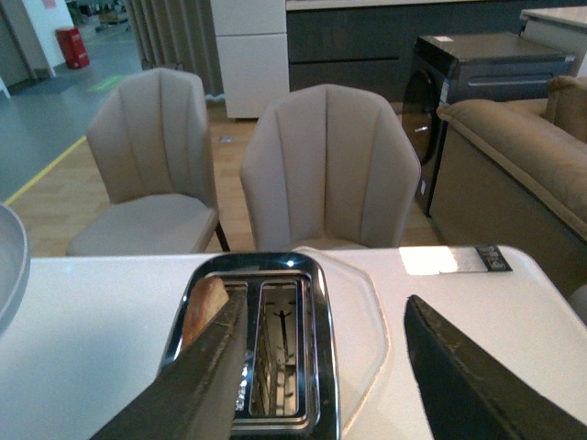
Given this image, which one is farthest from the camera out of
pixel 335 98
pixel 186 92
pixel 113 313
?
pixel 186 92

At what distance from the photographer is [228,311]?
0.296 feet

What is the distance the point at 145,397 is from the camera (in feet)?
0.209

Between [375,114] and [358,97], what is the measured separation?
0.071 meters

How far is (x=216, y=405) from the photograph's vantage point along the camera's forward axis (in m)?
0.062

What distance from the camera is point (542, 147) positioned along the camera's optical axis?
115.4cm

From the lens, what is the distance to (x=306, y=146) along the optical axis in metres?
1.062

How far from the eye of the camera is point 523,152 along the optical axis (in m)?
1.206

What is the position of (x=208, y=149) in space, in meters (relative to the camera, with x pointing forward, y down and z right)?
(1.325, -0.270, -0.309)

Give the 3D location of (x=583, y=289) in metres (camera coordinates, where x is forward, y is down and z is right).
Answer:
(0.605, 0.109, 0.486)

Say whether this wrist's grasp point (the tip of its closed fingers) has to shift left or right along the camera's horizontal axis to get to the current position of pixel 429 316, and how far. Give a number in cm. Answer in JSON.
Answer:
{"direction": "right", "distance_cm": 2.5}

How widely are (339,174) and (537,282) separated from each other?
600mm

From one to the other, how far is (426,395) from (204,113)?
4.360 ft

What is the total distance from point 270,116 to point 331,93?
19.0cm

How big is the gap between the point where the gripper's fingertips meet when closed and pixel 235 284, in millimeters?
297

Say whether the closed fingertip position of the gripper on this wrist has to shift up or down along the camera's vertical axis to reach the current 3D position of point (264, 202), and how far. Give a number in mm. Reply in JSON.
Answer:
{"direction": "up", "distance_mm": 86}

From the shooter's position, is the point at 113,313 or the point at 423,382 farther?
the point at 113,313

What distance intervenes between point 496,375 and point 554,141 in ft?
4.526

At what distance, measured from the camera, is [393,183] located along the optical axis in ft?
3.337

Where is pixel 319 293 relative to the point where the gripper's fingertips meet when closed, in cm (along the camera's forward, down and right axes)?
(27.0, 4.8, 1.8)

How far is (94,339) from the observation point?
562mm

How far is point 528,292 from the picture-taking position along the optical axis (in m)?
0.615

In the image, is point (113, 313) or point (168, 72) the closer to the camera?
point (113, 313)

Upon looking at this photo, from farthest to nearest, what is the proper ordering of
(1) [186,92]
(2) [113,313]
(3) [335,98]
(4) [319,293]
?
1. (1) [186,92]
2. (3) [335,98]
3. (2) [113,313]
4. (4) [319,293]

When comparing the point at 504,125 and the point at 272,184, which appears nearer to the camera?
the point at 272,184

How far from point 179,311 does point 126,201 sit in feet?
4.101

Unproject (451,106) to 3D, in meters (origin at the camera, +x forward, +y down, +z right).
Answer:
(1.644, -0.532, 0.715)
